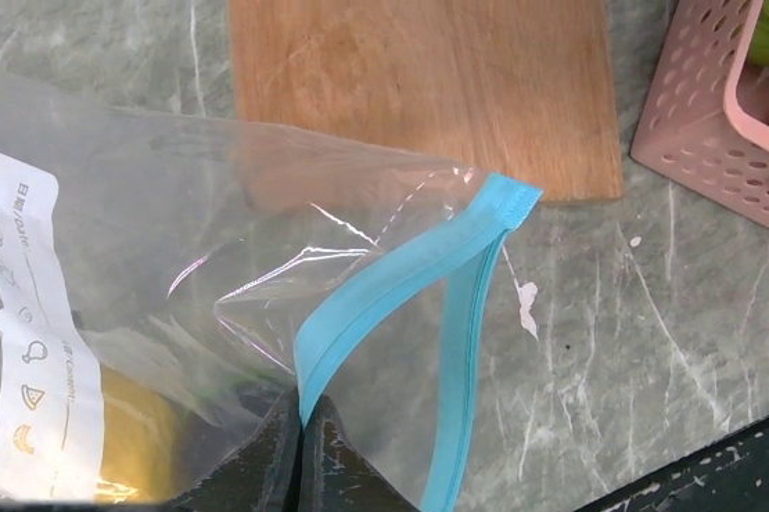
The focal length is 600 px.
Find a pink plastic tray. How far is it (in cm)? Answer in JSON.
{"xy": [705, 139], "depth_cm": 30.8}
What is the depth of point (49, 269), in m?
0.298
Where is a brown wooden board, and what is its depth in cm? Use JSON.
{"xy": [469, 82], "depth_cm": 33.2}
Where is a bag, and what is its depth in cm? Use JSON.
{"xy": [74, 273], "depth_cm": 30.0}
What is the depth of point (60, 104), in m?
0.302
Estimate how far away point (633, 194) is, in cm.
36.3
